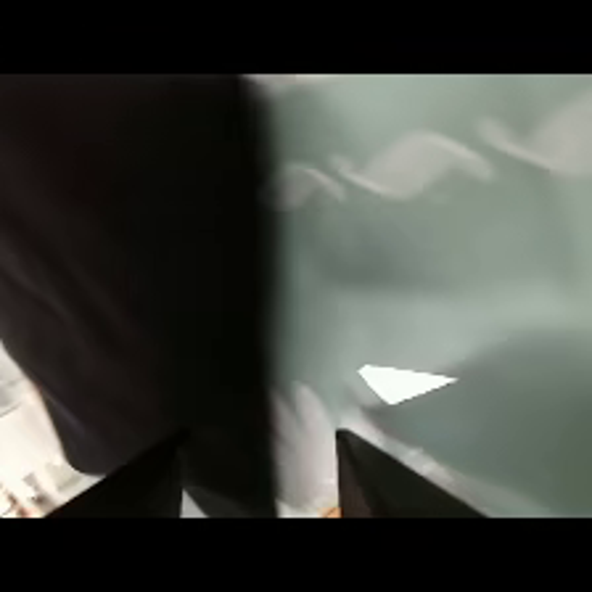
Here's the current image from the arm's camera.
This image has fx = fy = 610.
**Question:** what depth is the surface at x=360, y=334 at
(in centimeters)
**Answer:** around 16.3 centimeters

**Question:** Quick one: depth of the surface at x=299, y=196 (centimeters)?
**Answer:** around 15.6 centimeters

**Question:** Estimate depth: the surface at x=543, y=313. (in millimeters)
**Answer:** around 119 millimeters

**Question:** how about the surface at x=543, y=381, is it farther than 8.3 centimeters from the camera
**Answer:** yes

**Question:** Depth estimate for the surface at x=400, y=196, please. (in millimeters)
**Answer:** around 132 millimeters

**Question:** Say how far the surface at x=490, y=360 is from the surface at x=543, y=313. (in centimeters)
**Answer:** around 1.9 centimeters

